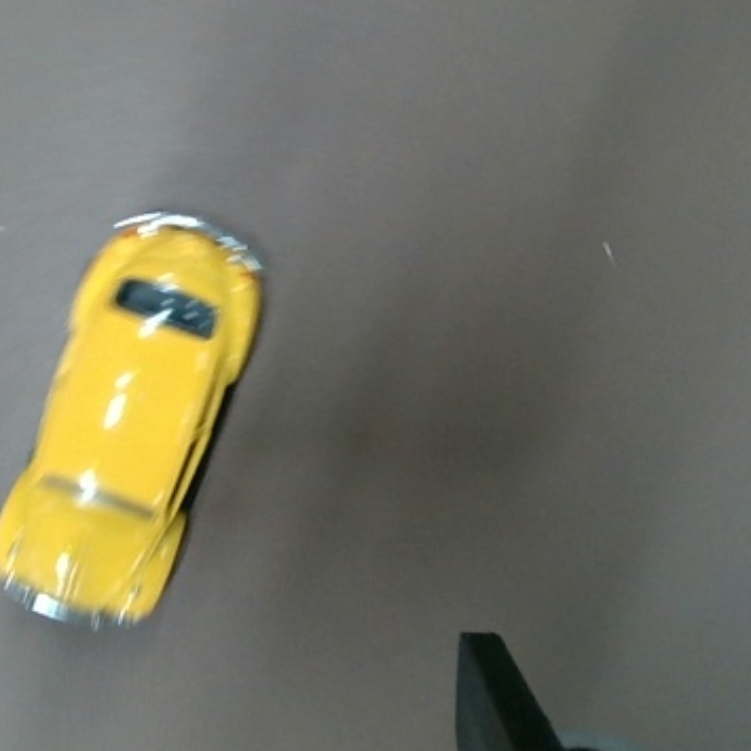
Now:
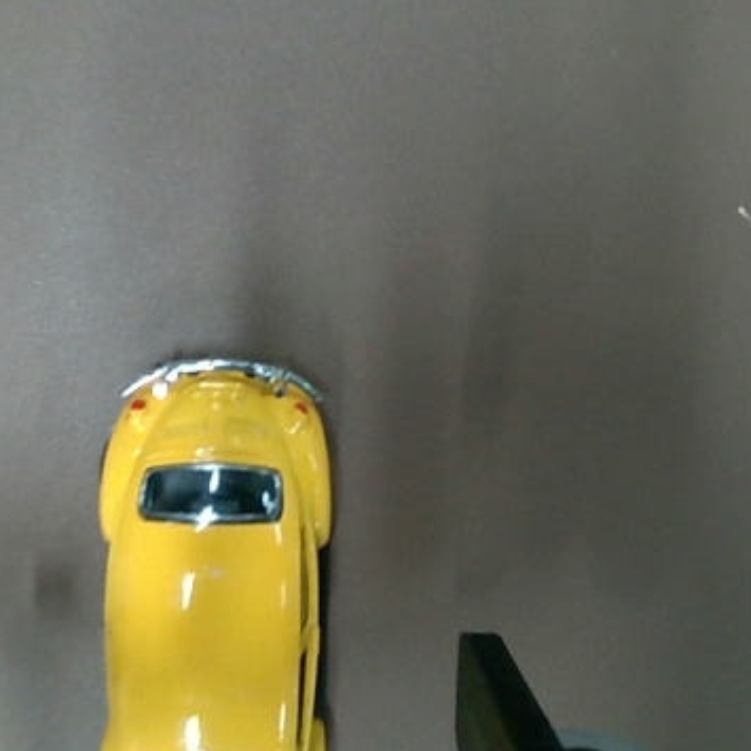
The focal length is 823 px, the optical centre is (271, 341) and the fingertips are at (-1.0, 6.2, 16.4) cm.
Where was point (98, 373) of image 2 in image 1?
[100, 205]
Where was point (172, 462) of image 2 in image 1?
[142, 278]
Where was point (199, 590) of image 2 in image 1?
[130, 371]
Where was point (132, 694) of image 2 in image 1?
[57, 436]
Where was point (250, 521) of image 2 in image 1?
[185, 335]
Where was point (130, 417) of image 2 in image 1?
[117, 242]
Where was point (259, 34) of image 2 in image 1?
out of view
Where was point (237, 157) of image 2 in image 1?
[257, 83]
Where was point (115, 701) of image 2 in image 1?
[43, 438]
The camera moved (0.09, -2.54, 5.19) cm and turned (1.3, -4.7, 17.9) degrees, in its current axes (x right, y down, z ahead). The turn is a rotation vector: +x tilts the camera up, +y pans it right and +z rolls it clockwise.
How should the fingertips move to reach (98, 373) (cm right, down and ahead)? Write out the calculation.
Same point in image 1: (100, 205)
Lens distortion: small
Corrected for the turn = (100, 205) rotated by (-1.3, 4.7, -17.9) degrees = (139, 273)
Shift in y = 273 − 373 = -100 px
Pixels from centre = 273 − 341 = -68 px
Depth = (focal length × move down − pixels from centre × move ahead) ÷ shift = (823 × (-2.54) − (-68) × 5.19) ÷ (-100) = (-2090.42 − (-352.92)) ÷ (-100) = -1737.5 ÷ (-100) = 17.4 cm
Right of the camera = (x − centre x) × depth ÷ focal length = (98 − 271) × 17.4 ÷ 823 = -3.7 cm
Down from the camera = (y − centre y) × depth ÷ focal length = (373 − 341) × 17.4 ÷ 823 = 0.7 cm
Offset = (right, down, depth) − fingertips = (-3.7, 0.7, 17.4) − (-1.0, 6.2, 16.4) = (-2.7, -5.5, 1.0) cm
Would the fingertips close on that exact spot? no
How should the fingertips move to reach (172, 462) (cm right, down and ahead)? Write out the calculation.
Same point in image 1: (142, 278)
Lens distortion: small
Corrected for the turn = (142, 278) rotated by (-1.3, 4.7, -17.9) degrees = (199, 329)
Shift in y = 329 − 462 = -133 px
Pixels from centre = 329 − 341 = -12 px
Depth = (focal length × move down − pixels from centre × move ahead) ÷ shift = (823 × (-2.54) − (-12) × 5.19) ÷ (-133) = (-2090.42 − (-62.28)) ÷ (-133) = -2028.14 ÷ (-133) = 15.2 cm
Right of the camera = (x − centre x) × depth ÷ focal length = (172 − 271) × 15.2 ÷ 823 = -1.8 cm
Down from the camera = (y − centre y) × depth ÷ focal length = (462 − 341) × 15.2 ÷ 823 = 2.2 cm
Offset = (right, down, depth) − fingertips = (-1.8, 2.2, 15.2) − (-1.0, 6.2, 16.4) = (-0.8, -4.0, -1.2) cm
Would the fingertips close on that exact spot? no
